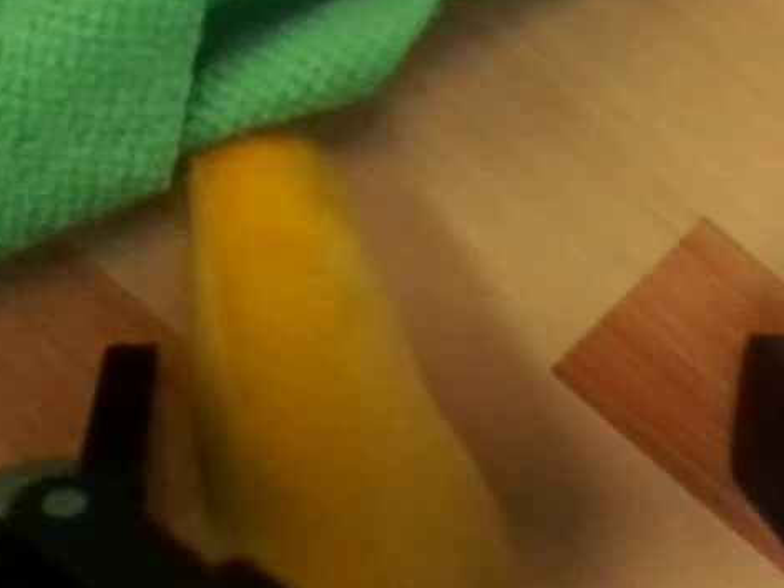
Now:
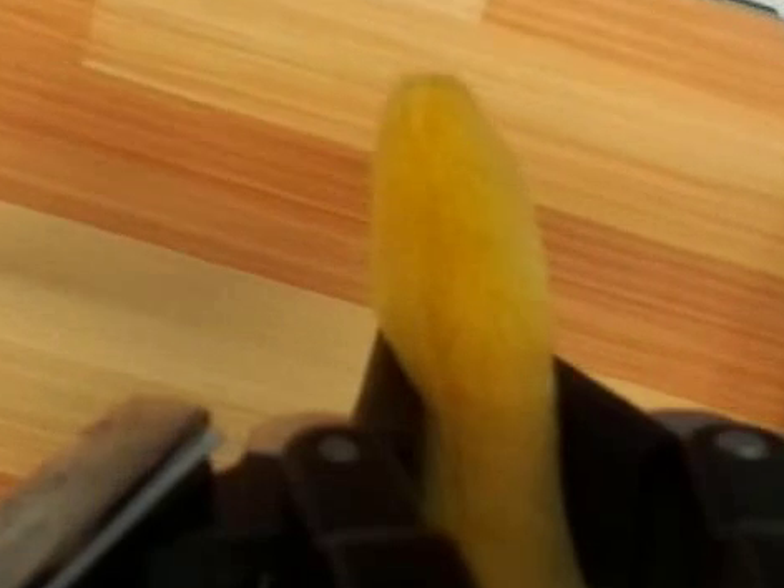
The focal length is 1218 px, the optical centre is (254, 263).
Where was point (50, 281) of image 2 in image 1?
out of view
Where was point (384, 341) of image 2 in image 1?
on the gripper
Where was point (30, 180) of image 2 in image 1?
out of view
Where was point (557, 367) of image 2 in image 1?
on the gripper
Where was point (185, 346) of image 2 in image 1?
out of view
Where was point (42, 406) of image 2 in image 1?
out of view
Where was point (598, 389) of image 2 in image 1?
on the gripper
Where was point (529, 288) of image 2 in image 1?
moved
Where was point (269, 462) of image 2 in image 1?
on the gripper
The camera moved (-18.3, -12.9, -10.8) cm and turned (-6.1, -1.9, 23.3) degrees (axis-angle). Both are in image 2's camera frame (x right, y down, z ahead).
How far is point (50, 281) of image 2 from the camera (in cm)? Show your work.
Same point in image 1: out of view, so can't triangulate
Estimated depth: about 25.1 cm
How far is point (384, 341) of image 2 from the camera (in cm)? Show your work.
Same point in image 1: it moves with the camera, so can't triangulate
Estimated depth: about 15.7 cm
